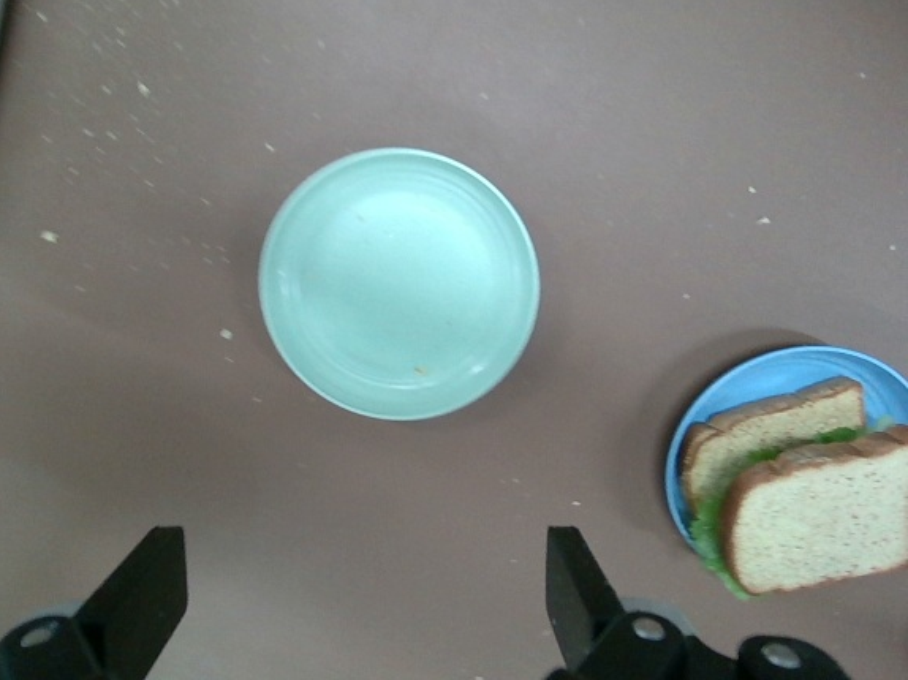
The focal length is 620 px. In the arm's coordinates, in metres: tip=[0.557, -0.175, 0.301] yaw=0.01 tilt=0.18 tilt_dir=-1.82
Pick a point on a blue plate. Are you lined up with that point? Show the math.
Blue plate: pixel (399, 272)
Going straight down, the gripper lands at: (411, 284)
Offset right in the image ≈ -0.009 m
Offset up in the image ≈ 0.008 m
Image right, in the arm's axes = (cos(yaw), sin(yaw)) = (cos(0.01), sin(0.01)) = (1.000, 0.010)
Image up, in the arm's axes = (-sin(yaw), cos(yaw)) = (-0.010, 1.000)
Move = offset right × image right + offset up × image up = -0.009 × (1.000, 0.010) + 0.008 × (-0.010, 1.000) = (-0.009, 0.008) m
Target = tip + move = (0.557, -0.175) + (-0.009, 0.008) = (0.548, -0.167) m
Length of the move = √((-0.009)² + 0.008²) = 0.012 m
Lined up (within 0.02 m)? 0.012 < 0.02, so yes
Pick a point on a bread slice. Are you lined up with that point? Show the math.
Bread slice: pixel (815, 514)
Going straight down, the gripper lands at: (411, 284)
Offset right in the image ≈ 0.279 m
Offset up in the image ≈ -0.152 m
Image right, in the arm's axes = (cos(yaw), sin(yaw)) = (cos(0.01), sin(0.01)) = (1.000, 0.010)
Image up, in the arm's axes = (-sin(yaw), cos(yaw)) = (-0.010, 1.000)
Move = offset right × image right + offset up × image up = 0.279 × (1.000, 0.010) + (-0.152) × (-0.010, 1.000) = (0.281, -0.149) m
Target = tip + move = (0.557, -0.175) + (0.281, -0.149) = (0.838, -0.324) m
Length of the move = √(0.281² + (-0.149)²) = 0.318 m
Lined up (within 0.02 m)? 0.318 ≥ 0.02, so no
